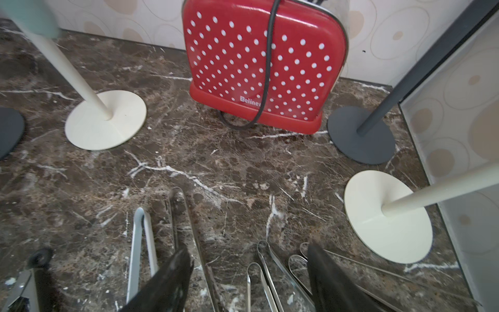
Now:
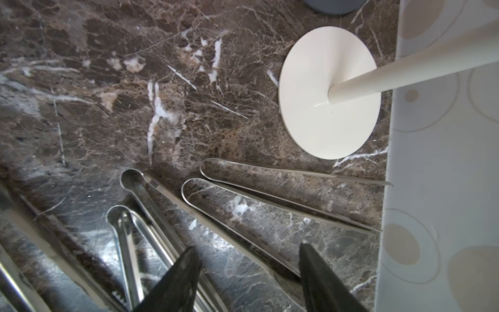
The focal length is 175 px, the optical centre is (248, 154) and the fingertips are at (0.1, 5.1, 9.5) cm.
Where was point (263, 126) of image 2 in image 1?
[337, 227]
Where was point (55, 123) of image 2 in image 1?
[225, 212]
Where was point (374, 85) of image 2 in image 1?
[416, 202]
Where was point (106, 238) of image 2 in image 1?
[234, 293]
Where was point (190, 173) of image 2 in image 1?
[290, 254]
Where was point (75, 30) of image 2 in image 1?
[242, 171]
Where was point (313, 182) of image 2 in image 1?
[388, 284]
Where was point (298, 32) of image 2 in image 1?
[351, 173]
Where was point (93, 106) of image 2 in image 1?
[243, 205]
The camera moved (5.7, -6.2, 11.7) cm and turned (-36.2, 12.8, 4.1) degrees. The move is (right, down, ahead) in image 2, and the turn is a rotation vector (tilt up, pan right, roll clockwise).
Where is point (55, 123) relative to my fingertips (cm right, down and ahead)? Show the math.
In image 1: (225, 212)
Lens distortion: small
Without the rotation = (225, 212) rotated by (36.2, -12.8, -4.1) degrees = (183, 100)
Disparity in x = 183 - 55 = 128 px
Pixels from centre = 183 - 248 = -65 px
Depth = (focal length * move right - pixels from centre * move ahead) / disparity = (175 * 5.7 - (-65) * 11.7) / 128 = (997.5 - (-760.5)) / 128 = 1758 / 128 = 13.7 cm
Right of the camera: about -15.2 cm
Down from the camera: about -2.3 cm
Offset = (right, down, depth) - fingertips = (-15.2, -2.3, 13.7) - (0.1, 5.1, 9.5) = (-15.3, -7.4, 4.2) cm
Is that point where the fingertips would close? no
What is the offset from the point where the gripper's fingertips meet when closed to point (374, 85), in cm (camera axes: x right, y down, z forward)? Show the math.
In image 1: (416, 202)
Lens distortion: small, but non-square pixels can throw off triangulation
Depth by eye: about 15.0 cm
Right of the camera: about 10.9 cm
Down from the camera: about -5.5 cm
Offset = (right, down, depth) - fingertips = (10.9, -5.5, 15.0) - (0.1, 5.1, 9.5) = (10.8, -10.6, 5.5) cm
Is that point where the fingertips would close? no
